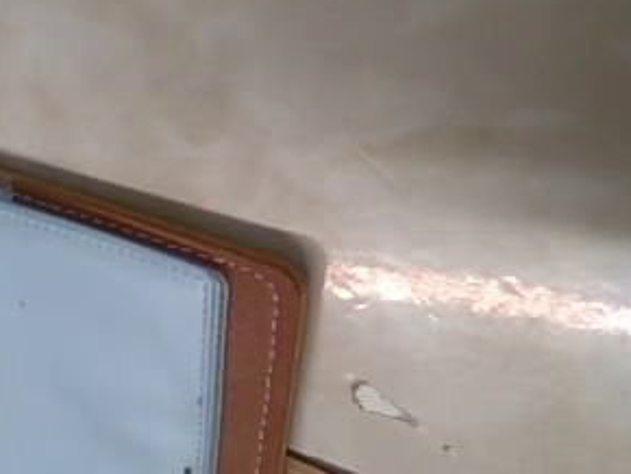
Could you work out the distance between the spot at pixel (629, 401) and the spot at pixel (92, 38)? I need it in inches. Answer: about 4.0 in
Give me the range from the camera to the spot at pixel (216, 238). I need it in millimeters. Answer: about 143 mm
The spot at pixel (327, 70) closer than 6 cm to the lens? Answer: no
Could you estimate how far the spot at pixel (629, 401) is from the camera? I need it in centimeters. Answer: about 12.9 cm
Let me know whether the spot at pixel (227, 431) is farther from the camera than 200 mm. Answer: no
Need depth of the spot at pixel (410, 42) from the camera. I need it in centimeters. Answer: about 11.9 cm
